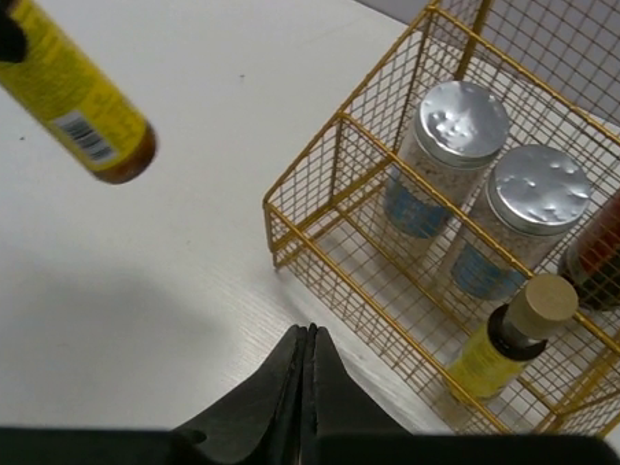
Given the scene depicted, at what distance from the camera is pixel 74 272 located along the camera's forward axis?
482 millimetres

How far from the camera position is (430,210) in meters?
0.375

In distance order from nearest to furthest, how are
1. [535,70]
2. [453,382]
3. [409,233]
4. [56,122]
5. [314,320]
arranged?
[56,122]
[453,382]
[409,233]
[314,320]
[535,70]

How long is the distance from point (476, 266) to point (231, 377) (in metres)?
0.216

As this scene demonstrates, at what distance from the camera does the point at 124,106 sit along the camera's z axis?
27.6 centimetres

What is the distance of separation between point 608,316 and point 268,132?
1.186 feet

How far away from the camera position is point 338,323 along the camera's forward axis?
18.08 inches

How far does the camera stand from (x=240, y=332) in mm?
455

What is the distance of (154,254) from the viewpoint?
1.609 ft

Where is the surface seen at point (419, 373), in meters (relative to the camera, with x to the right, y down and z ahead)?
(0.091, 0.118, 0.437)

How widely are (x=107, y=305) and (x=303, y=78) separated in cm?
30.8

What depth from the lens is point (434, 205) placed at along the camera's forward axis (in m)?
0.367

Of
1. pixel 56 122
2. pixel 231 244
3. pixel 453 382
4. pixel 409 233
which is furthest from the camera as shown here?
pixel 231 244

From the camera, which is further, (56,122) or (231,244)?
(231,244)

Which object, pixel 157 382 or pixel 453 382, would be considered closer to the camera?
pixel 453 382

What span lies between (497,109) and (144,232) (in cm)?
32.4

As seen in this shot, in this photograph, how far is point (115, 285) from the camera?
47.6 centimetres

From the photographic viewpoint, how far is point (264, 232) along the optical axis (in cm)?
50.2

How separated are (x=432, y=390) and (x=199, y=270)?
22.7 centimetres

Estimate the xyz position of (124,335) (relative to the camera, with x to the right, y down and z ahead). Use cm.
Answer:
(-15.7, 8.7, 45.4)

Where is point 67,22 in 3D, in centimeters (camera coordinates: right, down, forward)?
(-27.0, -23.3, 62.9)

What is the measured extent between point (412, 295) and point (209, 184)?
0.221 m

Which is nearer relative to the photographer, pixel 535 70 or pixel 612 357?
pixel 612 357
